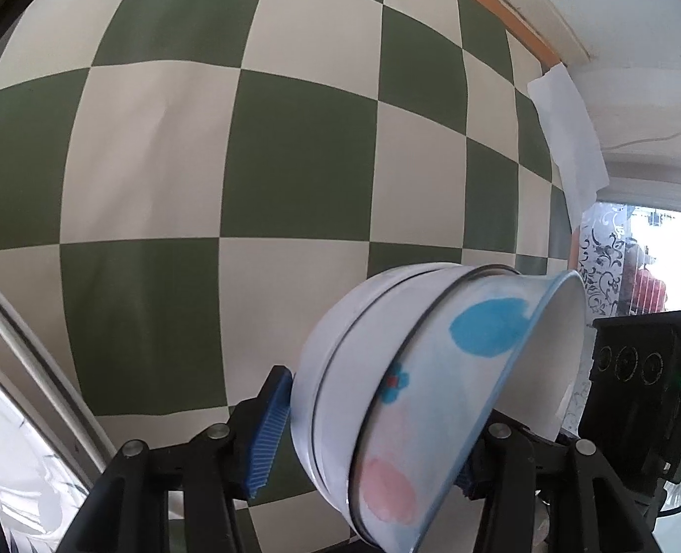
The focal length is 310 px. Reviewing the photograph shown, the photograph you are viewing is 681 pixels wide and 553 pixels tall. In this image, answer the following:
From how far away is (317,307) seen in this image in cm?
15.6

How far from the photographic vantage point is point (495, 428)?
0.235ft

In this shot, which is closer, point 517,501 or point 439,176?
point 517,501

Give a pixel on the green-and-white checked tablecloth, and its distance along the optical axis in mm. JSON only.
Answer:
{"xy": [207, 152], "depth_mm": 119}

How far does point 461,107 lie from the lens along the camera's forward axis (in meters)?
0.189

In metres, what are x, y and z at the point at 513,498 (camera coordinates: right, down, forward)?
(0.037, 0.048, 0.045)

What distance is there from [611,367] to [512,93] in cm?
25.2

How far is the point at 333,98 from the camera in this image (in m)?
0.143

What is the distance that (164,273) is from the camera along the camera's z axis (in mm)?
118

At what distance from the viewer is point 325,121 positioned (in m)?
0.143

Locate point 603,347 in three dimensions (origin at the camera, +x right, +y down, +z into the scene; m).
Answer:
(0.160, 0.042, 0.131)

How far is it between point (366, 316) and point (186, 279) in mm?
82

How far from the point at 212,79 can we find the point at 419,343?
14.2 centimetres

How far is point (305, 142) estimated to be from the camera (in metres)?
0.140

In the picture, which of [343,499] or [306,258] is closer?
[343,499]

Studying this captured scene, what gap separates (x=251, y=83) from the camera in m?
0.122

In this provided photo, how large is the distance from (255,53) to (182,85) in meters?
0.040
